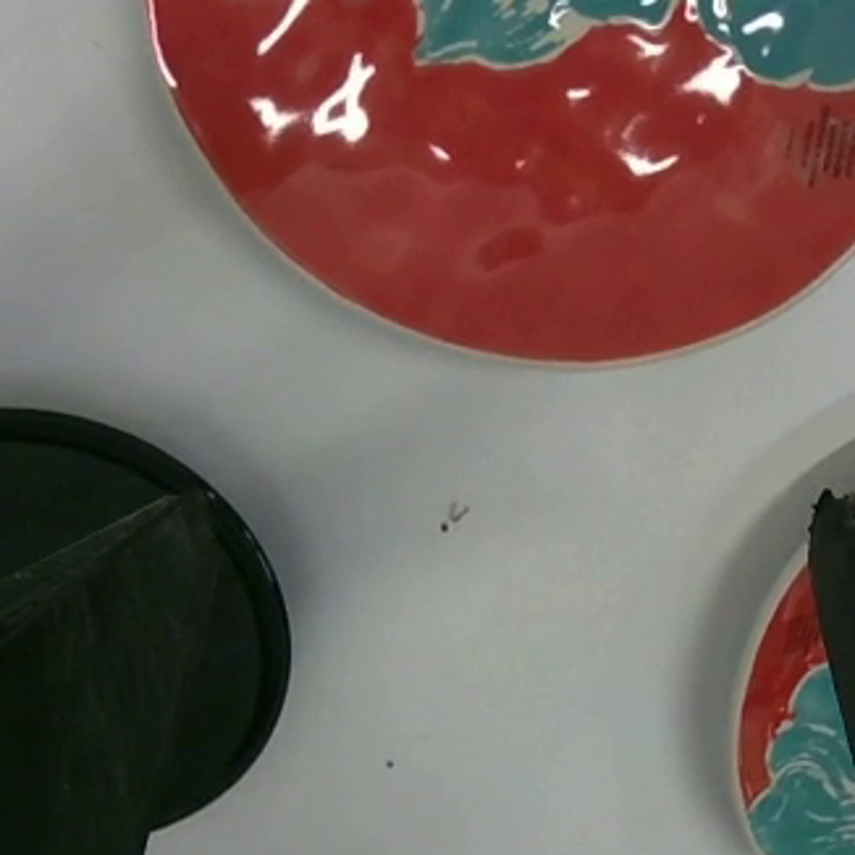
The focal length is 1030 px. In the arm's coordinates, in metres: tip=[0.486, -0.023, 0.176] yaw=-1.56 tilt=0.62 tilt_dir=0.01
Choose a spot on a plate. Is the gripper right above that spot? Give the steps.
Plate: at (565, 56)
Going straight down, the gripper lands at: (527, 335)
Gap right in the image ≈ 0.011 m
Gap up in the image ≈ 0.074 m
Image right, in the arm's axes = (cos(yaw), sin(yaw)) = (cos(-1.56), sin(-1.56)) = (0.011, -1.000)
Image up, in the arm's axes = (-sin(yaw), cos(yaw)) = (1.000, 0.011)
Move = gap right * image right + gap up * image up = 0.011 * (0.011, -1.000) + 0.074 * (1.000, 0.011) = (0.074, -0.010) m
Goal = tip + move = (0.486, -0.023) + (0.074, -0.010) = (0.560, -0.033) m
Length of the move = sqrt(0.074^2 + (-0.010)^2) = 0.075 m
Lined up (within 0.02 m)? 0.075 >= 0.02, so no
